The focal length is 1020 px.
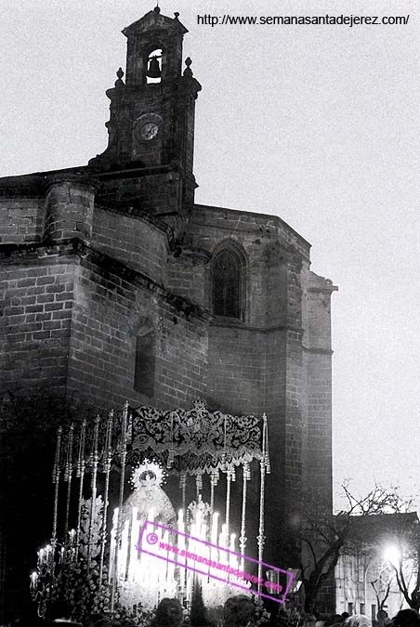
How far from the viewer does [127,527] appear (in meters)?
14.6

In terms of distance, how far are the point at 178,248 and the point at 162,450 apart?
37.1 feet

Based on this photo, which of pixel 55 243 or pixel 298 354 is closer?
pixel 55 243

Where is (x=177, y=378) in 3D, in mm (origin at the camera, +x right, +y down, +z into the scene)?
(-750, 1479, 23125)

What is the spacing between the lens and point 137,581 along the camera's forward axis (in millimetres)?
14188

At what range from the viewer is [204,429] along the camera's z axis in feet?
47.2

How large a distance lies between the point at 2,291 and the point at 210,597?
8.73 m

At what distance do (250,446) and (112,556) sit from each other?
2.44m

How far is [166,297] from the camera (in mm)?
22938

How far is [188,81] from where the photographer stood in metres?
29.8

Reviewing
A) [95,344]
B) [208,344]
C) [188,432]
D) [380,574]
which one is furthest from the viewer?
[380,574]

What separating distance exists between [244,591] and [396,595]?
3029 centimetres

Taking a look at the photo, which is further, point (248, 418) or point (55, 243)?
point (55, 243)

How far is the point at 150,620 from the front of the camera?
13656 millimetres

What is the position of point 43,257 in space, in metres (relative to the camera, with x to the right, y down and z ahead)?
(-3.35, -1.12, 20.44)

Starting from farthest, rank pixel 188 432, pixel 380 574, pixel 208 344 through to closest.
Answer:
pixel 380 574 → pixel 208 344 → pixel 188 432

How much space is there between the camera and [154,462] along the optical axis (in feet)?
51.1

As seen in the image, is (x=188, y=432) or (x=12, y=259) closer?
(x=188, y=432)

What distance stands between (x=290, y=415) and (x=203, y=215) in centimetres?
606

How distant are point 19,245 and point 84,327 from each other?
217cm

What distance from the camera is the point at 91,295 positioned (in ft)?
67.2

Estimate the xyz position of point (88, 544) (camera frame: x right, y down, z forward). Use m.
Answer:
(-1.69, 3.22, 14.17)

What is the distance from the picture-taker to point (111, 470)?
18.7 m
